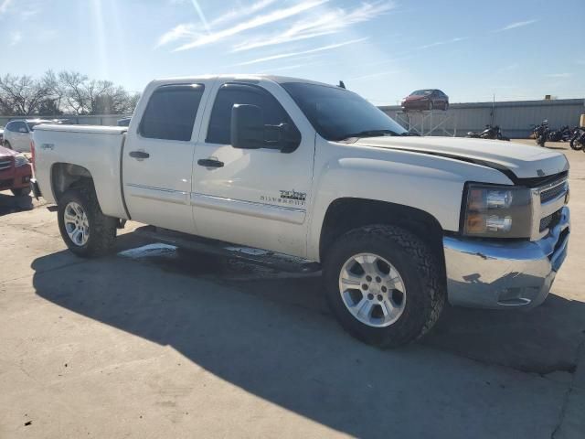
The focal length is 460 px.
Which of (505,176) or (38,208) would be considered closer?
(505,176)

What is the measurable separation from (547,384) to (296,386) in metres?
1.59

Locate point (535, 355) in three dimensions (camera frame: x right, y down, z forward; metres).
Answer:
(1.72, 0.96, 3.29)

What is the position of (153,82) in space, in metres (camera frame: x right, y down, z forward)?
(-1.45, -1.42, 4.81)

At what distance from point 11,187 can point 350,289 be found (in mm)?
8643

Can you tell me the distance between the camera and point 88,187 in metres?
5.40

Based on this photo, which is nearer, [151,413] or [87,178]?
[151,413]

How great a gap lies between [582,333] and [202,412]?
2.94 m

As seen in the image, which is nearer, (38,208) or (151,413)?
(151,413)

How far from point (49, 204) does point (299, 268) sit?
7394 millimetres

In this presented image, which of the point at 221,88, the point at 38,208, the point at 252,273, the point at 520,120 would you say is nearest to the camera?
the point at 221,88

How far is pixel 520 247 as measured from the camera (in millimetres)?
2900

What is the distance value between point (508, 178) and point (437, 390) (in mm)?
1376

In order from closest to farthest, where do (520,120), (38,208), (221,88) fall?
(221,88)
(38,208)
(520,120)

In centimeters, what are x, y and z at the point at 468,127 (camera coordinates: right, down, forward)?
(1297, -677, 3416)

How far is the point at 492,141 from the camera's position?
3787mm

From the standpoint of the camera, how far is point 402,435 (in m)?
2.45

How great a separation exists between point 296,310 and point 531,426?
6.60ft

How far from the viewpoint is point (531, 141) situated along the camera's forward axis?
28375 mm

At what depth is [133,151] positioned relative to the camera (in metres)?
4.68

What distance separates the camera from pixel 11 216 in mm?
8242

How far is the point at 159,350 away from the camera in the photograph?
3332mm

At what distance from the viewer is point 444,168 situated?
2.98 meters
